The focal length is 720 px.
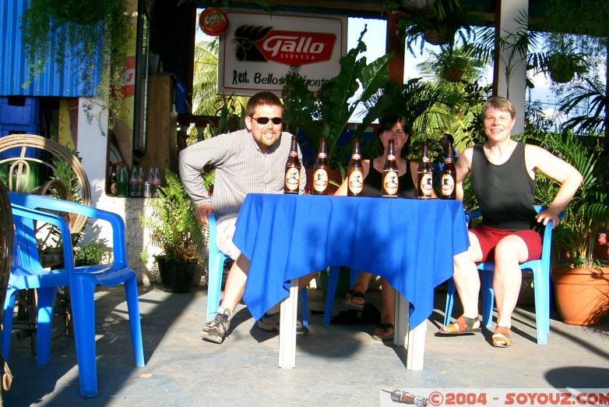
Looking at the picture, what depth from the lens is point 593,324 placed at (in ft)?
17.0

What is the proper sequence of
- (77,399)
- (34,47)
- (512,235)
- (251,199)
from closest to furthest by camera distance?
1. (77,399)
2. (251,199)
3. (512,235)
4. (34,47)

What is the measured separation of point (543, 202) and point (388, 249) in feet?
8.22

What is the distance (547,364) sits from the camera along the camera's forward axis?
3.97m

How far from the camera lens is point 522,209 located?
15.3ft

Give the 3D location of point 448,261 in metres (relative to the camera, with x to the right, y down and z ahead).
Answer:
(0.73, 0.29, 3.65)

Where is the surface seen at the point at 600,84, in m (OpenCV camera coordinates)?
(3.18, -1.27, 7.74)

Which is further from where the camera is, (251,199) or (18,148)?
(18,148)

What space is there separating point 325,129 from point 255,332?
3.01 m

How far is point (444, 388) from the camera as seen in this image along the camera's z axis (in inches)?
134

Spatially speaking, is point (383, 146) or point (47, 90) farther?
point (47, 90)

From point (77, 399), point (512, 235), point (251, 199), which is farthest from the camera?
point (512, 235)

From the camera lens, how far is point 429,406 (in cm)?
315

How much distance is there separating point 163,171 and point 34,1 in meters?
2.62

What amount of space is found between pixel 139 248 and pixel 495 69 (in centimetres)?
388

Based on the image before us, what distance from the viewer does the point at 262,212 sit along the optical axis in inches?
143

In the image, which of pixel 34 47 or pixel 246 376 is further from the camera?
pixel 34 47

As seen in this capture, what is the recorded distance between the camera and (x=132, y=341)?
356 cm

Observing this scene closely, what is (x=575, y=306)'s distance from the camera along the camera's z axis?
5.14 m

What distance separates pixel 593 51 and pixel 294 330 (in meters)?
4.57

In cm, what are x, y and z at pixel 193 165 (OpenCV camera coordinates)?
(-70, -24, 458)

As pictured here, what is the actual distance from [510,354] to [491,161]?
51.1 inches

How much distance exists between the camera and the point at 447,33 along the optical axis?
8.27 metres
